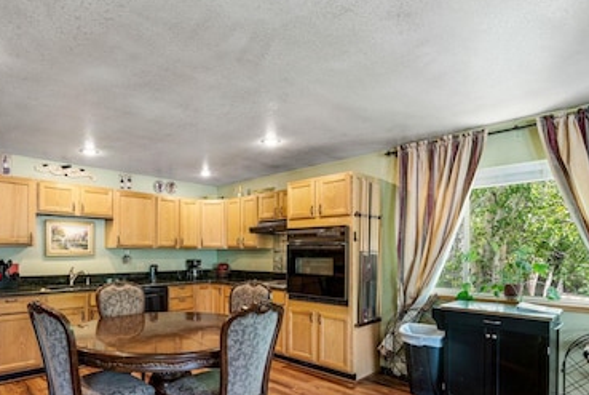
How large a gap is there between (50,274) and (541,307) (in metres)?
5.18

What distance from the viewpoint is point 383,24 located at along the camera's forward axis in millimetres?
2140

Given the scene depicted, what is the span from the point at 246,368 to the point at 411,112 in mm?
2490

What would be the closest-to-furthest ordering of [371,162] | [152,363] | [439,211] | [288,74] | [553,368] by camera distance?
[152,363] → [288,74] → [553,368] → [439,211] → [371,162]

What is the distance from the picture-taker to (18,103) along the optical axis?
2.67 m

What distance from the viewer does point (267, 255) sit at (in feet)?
18.3

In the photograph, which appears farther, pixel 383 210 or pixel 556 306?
pixel 383 210

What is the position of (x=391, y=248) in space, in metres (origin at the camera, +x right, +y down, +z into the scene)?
(1.06, 0.65, 4.48)

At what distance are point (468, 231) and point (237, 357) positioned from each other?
295cm

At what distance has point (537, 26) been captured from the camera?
2.29 meters

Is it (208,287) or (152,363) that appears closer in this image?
(152,363)

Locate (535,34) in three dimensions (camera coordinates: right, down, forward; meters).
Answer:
(1.22, -0.81, 2.37)

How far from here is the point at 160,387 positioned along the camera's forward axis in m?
2.24

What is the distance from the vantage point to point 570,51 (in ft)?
8.51

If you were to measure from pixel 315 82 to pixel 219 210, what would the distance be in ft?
10.9

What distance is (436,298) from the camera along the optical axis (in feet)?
13.2

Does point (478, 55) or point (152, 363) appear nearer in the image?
point (152, 363)

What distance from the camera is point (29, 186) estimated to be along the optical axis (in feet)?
12.5

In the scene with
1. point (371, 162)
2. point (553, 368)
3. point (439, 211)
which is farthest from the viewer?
point (371, 162)

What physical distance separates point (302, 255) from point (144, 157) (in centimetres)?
227

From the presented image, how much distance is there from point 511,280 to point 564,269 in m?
0.38

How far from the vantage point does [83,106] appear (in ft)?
9.30

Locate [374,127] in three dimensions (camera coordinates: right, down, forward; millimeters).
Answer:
(676, -599, 3752)
